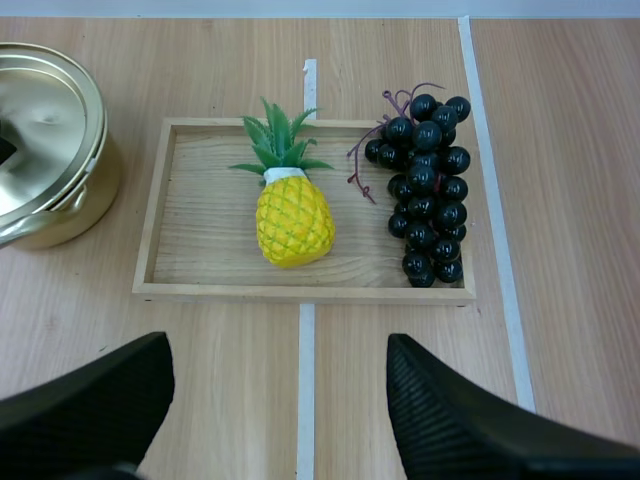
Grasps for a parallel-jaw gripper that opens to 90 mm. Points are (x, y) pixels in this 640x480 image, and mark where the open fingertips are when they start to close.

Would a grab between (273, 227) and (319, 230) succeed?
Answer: No

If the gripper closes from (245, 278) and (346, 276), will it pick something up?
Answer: No

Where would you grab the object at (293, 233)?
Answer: [[217, 181], [330, 177]]

